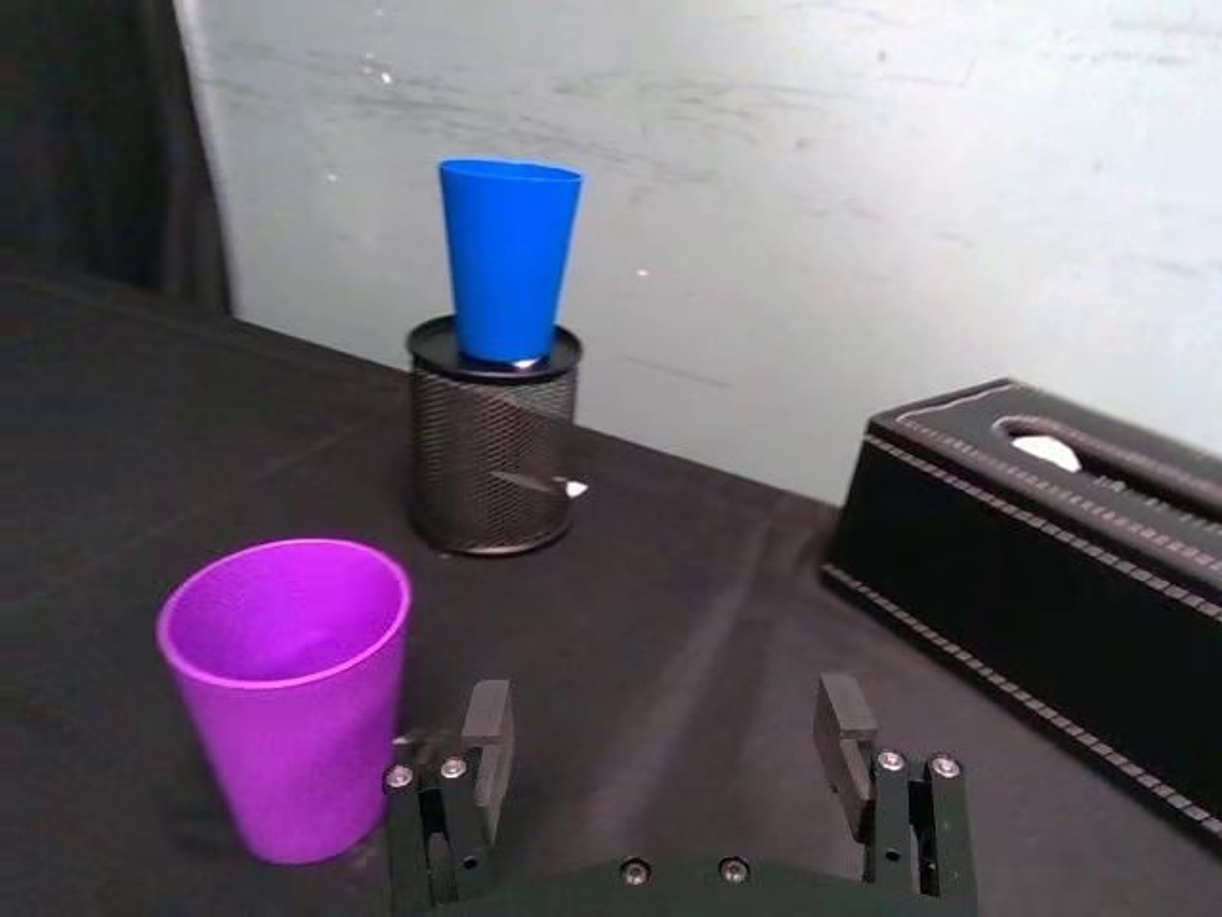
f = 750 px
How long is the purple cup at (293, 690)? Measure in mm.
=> Estimated 93 millimeters.
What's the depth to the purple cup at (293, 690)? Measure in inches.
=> 6.9 inches from the camera.
